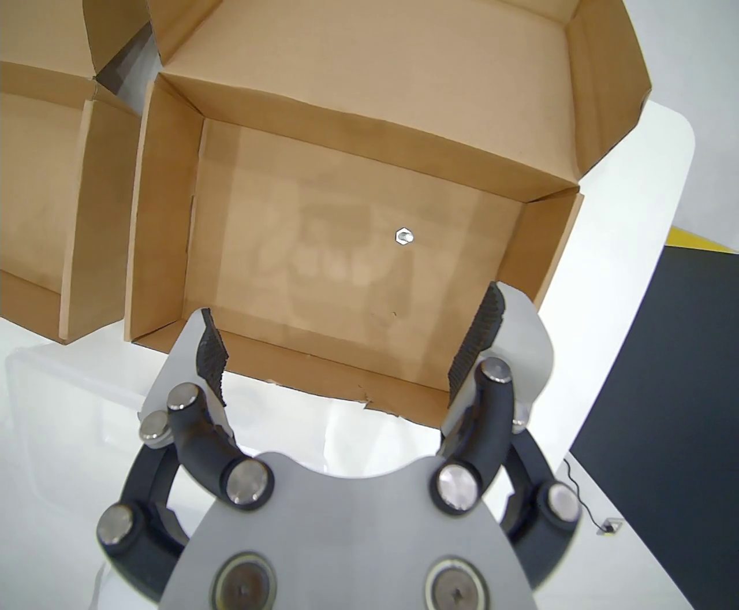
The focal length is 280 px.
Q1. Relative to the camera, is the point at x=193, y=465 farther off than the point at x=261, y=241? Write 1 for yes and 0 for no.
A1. 0

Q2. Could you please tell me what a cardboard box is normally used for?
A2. It is normally used for storing, packing or shipping items.

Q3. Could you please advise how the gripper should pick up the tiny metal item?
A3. Pinch it gently between the fingertips

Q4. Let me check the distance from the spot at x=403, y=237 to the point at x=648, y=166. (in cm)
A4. 24.1 cm.

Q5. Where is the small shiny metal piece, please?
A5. Inside the open cardboard box

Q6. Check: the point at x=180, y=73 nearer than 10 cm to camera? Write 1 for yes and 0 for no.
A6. 0

